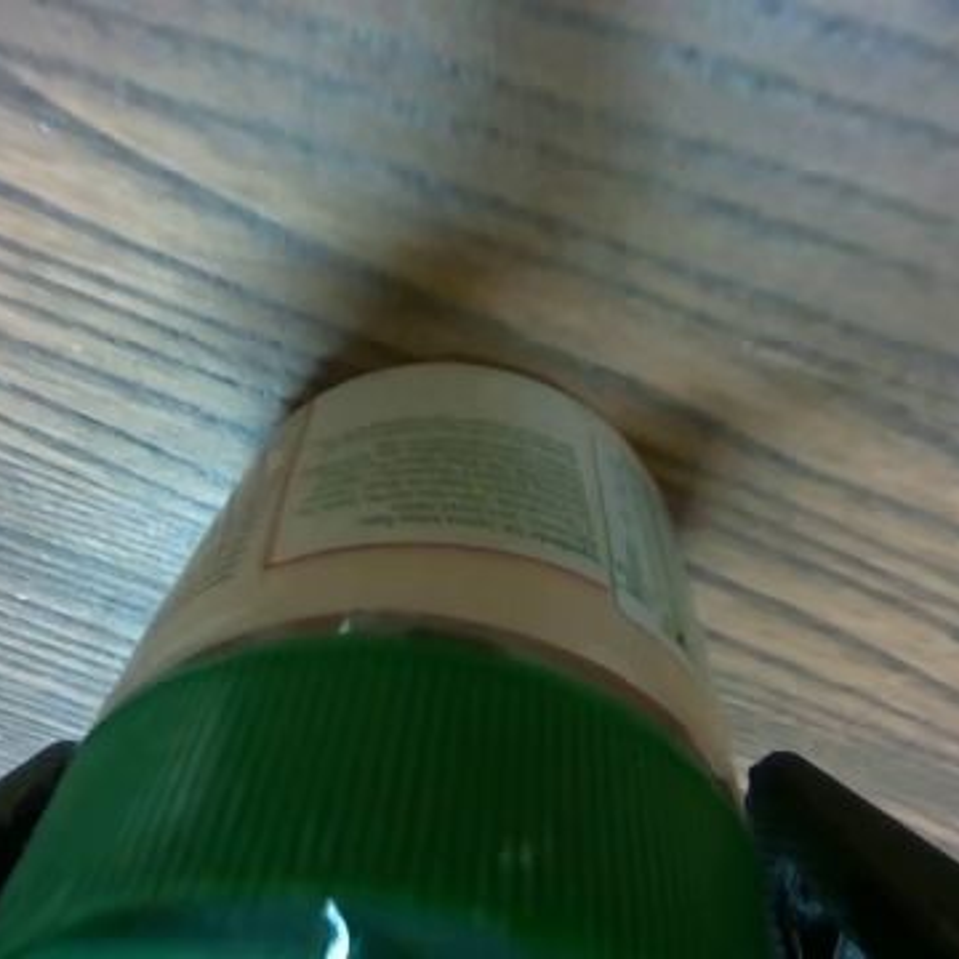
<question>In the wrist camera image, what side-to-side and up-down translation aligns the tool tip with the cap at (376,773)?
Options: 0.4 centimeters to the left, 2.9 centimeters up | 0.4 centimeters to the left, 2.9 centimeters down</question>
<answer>0.4 centimeters to the left, 2.9 centimeters up</answer>
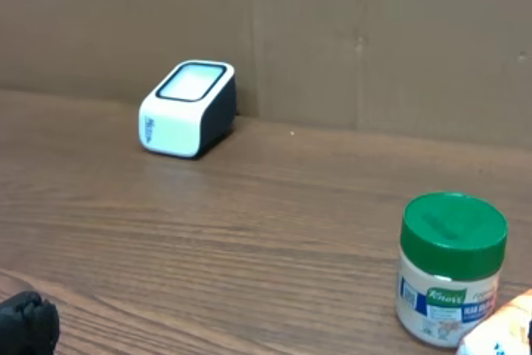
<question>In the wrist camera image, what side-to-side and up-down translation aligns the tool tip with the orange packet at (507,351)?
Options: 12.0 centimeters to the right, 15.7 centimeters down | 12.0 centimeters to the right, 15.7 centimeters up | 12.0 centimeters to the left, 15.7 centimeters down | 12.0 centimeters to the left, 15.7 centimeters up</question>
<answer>12.0 centimeters to the right, 15.7 centimeters down</answer>
